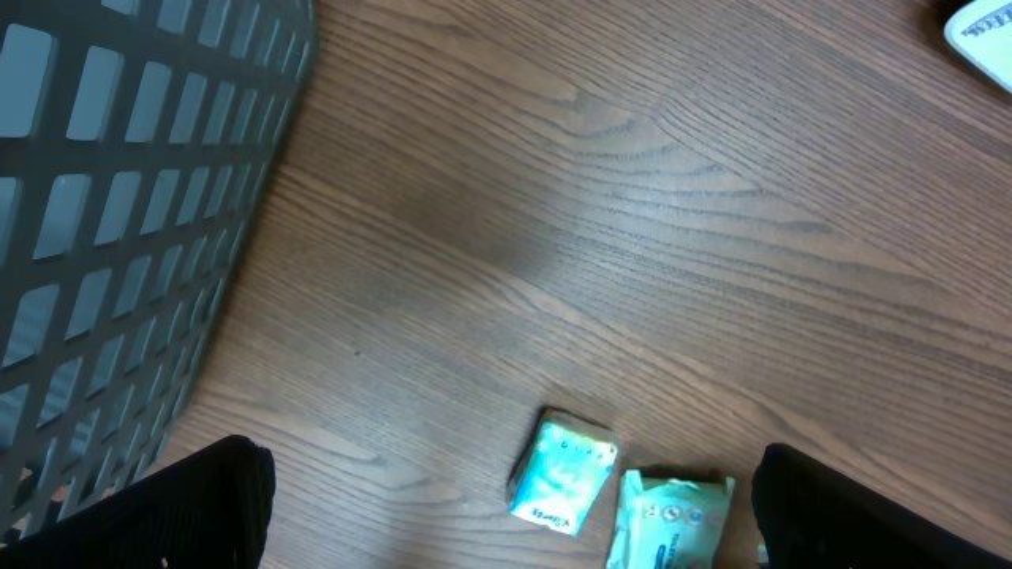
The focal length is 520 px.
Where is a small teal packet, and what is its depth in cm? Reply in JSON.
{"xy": [672, 511], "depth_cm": 35.4}
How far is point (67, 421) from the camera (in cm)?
19.3
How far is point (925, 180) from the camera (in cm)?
32.1
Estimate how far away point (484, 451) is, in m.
0.367
